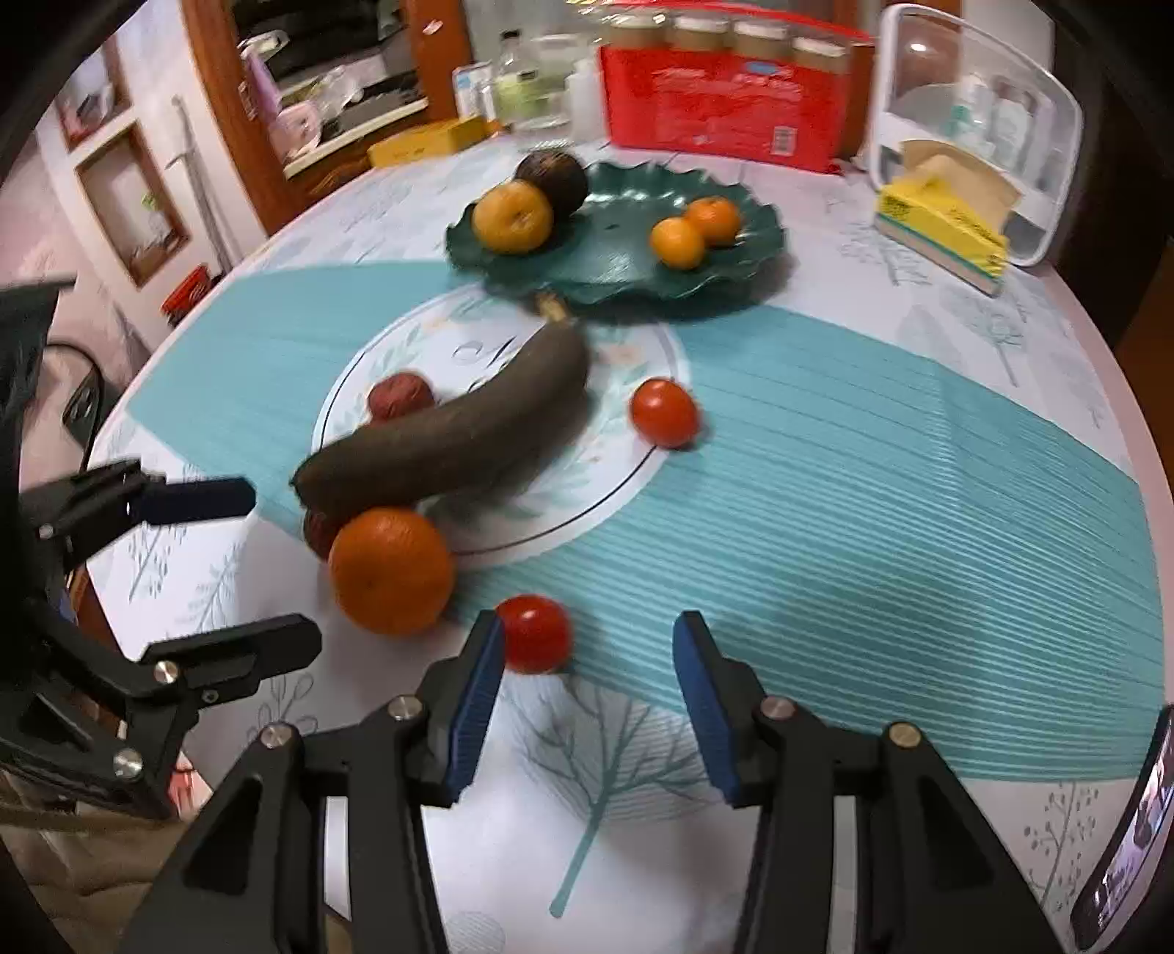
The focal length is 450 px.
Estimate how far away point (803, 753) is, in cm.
6.3
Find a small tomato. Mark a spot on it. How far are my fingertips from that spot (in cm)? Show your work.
Where the fingertips would meet: pixel (592, 628), depth ≈ 12.9 cm
Small tomato: pixel (534, 632), depth ≈ 13.0 cm
Ahead = object depth - fingertip depth = 13.0 - 12.9 = 0.1 cm
Right of the fingertips ≈ -1.7 cm
Down from the fingertips ≈ 0.2 cm
Straight-line distance = sqrt(ahead^2 + right^2 + down^2) = sqrt(0.1^2 + (-1.7)^2 + 0.2^2) = 1.7 cm
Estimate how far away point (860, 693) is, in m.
0.129
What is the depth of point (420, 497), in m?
0.155
